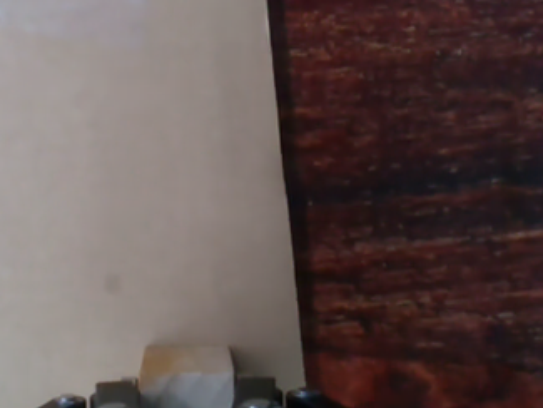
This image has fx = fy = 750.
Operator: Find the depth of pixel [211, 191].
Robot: approx. 0.267 meters
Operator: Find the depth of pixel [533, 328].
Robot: approx. 0.286 meters
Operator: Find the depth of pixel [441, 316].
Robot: approx. 0.282 meters
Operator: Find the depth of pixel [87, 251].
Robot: approx. 0.264 meters
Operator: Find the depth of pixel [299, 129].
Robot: approx. 0.274 meters
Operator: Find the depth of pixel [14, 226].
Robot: approx. 0.261 meters
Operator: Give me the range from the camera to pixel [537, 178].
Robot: approx. 0.282 meters
